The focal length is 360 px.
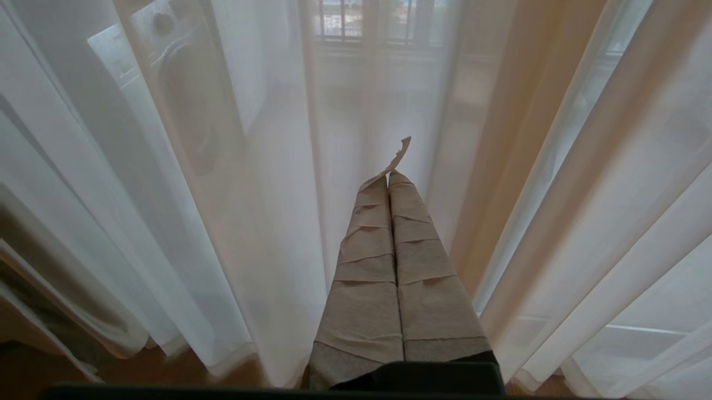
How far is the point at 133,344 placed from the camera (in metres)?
1.05

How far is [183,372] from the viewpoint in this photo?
1080 millimetres

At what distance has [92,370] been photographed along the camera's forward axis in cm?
106.6

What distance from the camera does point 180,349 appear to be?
1.12 meters

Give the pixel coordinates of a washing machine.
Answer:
(178, 95)

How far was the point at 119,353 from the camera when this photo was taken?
3.583ft
